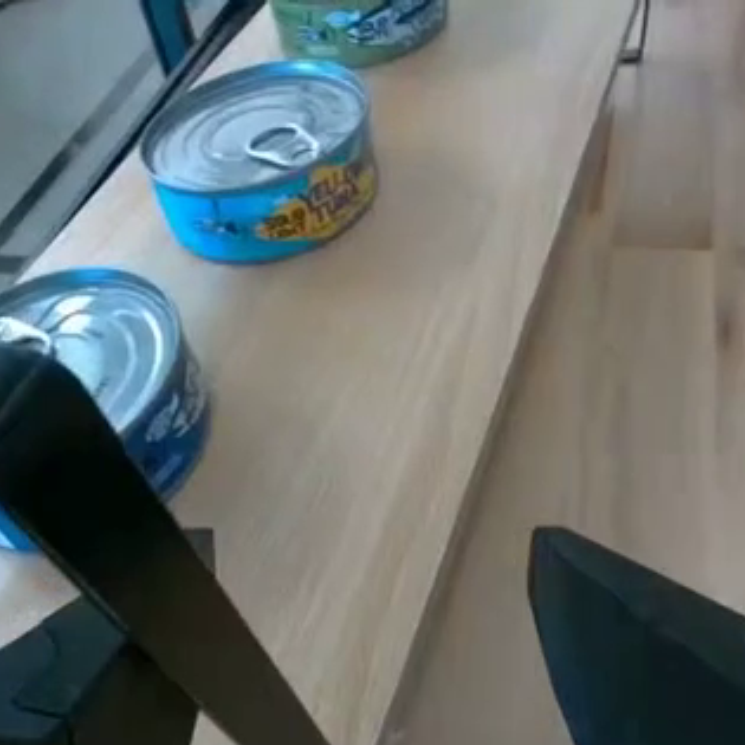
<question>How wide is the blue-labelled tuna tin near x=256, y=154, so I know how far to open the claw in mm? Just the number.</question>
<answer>77</answer>
